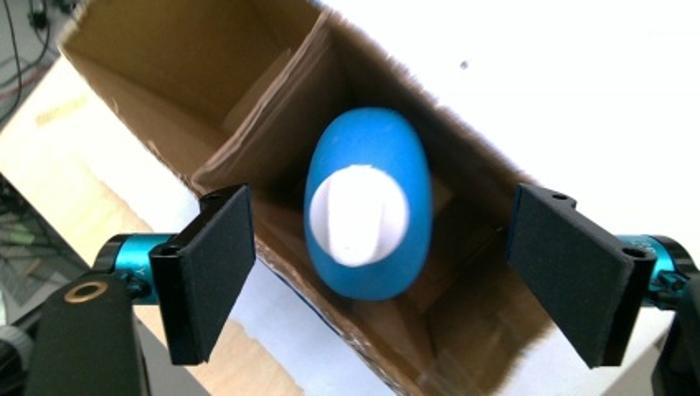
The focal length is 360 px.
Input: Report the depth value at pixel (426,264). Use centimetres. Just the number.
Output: 29.7
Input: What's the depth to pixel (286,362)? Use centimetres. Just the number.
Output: 31.2
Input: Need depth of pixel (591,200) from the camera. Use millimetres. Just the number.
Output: 287
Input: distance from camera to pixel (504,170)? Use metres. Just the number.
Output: 0.160
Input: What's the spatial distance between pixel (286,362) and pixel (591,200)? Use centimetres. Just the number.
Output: 29.0
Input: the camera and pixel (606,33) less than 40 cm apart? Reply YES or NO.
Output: YES
